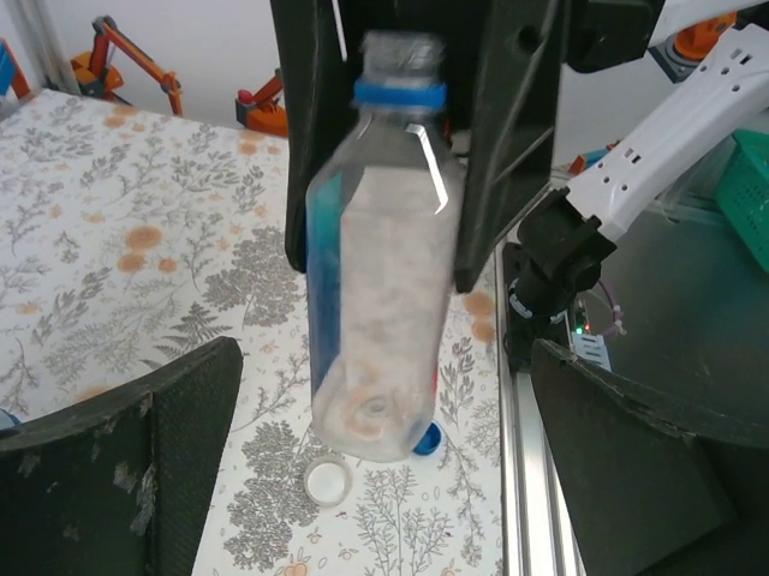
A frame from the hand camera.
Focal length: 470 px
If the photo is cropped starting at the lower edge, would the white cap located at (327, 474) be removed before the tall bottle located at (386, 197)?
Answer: yes
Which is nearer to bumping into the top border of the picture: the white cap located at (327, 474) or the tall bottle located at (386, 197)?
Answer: the tall bottle
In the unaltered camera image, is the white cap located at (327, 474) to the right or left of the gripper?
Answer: left
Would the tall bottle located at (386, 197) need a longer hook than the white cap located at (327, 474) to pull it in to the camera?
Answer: no
